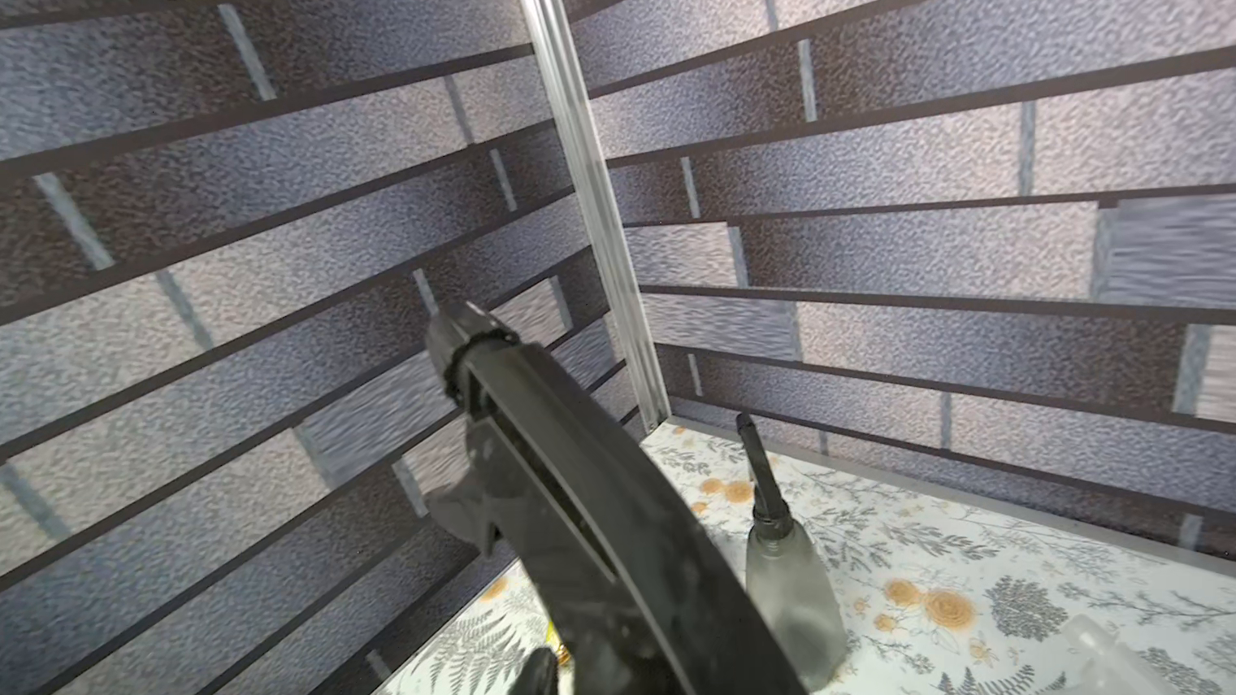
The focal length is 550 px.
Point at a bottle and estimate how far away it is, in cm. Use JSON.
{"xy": [787, 576], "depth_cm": 43.3}
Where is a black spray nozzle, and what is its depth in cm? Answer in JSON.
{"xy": [770, 512], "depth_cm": 41.9}
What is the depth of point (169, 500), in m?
0.48
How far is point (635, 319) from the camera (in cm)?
86.3
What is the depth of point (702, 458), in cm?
77.6
